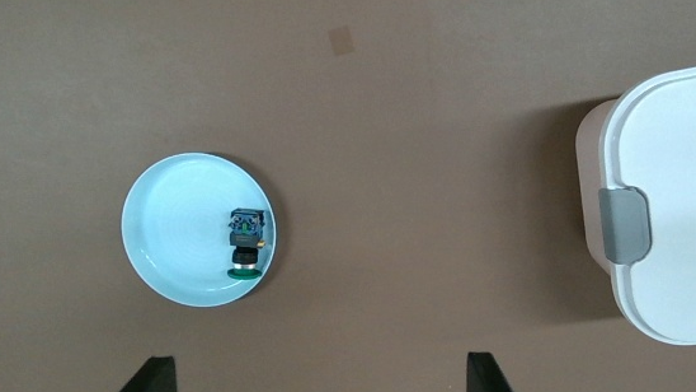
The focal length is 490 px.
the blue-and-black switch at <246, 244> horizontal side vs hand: left
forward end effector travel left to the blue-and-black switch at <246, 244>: 15.6 in
